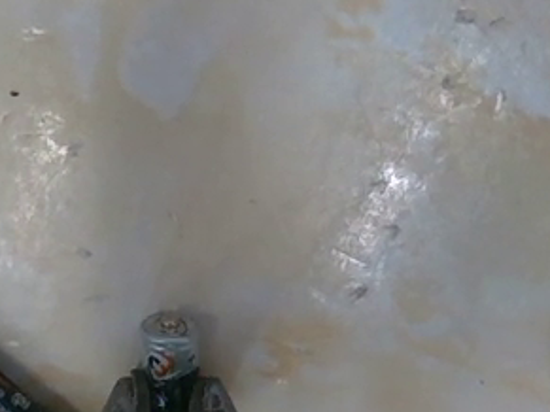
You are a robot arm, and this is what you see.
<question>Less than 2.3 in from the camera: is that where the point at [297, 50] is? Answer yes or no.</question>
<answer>No.</answer>
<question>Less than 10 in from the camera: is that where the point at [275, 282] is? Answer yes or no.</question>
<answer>Yes.</answer>
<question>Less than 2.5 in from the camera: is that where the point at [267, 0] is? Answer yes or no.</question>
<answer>No.</answer>
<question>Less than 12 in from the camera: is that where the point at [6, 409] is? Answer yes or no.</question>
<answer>Yes.</answer>
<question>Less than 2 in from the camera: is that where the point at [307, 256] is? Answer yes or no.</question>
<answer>No.</answer>
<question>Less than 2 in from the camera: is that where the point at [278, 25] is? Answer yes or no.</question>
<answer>No.</answer>
